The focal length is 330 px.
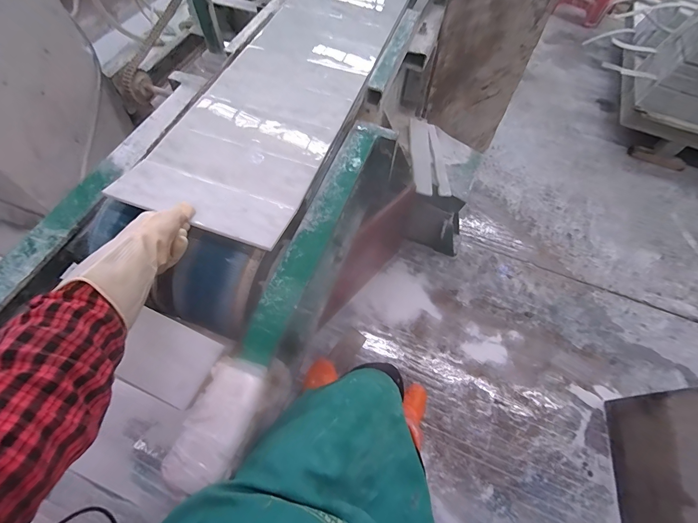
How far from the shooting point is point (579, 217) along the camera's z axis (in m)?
1.495

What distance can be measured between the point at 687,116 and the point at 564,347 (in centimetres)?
121.4

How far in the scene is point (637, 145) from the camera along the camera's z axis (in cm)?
169.3

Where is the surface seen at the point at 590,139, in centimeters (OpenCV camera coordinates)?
(126.7, -64.2, 173.8)

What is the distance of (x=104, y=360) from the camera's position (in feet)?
1.044

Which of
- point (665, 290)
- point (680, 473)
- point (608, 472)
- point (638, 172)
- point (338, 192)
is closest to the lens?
point (338, 192)

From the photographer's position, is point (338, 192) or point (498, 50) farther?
point (498, 50)

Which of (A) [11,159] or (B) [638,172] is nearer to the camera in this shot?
(A) [11,159]

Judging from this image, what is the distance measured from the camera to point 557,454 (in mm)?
1061

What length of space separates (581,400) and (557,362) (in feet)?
0.450

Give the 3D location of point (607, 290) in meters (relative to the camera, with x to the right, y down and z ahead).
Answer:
(1.048, 0.116, 1.341)

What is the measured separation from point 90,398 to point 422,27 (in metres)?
1.122

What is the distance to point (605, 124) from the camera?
1770 mm

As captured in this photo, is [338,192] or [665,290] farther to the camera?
[665,290]

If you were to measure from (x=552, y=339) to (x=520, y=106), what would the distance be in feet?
4.396

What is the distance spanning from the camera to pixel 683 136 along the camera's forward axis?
5.054 ft

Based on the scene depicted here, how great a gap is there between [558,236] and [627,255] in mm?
286

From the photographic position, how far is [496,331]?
125.1 centimetres

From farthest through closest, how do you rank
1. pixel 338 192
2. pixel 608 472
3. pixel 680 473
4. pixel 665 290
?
pixel 665 290 > pixel 608 472 > pixel 680 473 > pixel 338 192

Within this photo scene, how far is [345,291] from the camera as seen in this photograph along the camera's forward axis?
115.2 cm

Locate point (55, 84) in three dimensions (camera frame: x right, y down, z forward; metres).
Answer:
(-1.030, -0.622, 1.162)

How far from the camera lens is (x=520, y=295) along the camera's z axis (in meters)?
1.317

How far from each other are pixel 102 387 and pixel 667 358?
1623 mm
